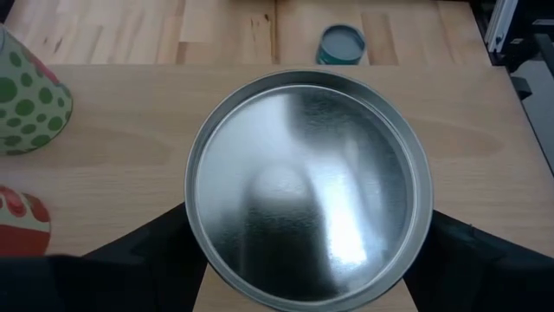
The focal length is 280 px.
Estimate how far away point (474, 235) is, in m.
0.07
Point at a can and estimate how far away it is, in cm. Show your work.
Pixel: (341, 48)
Opposite edges: (319, 44), (365, 44)
Size in the image = 365 - 319 = 46 px
Actual size: about 6.5 cm
Distance from the camera = focal length * actual size / size in the image = 280 * 6.5 / 46 = 39.6 cm
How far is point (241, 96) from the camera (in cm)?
8.4
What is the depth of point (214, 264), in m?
0.07
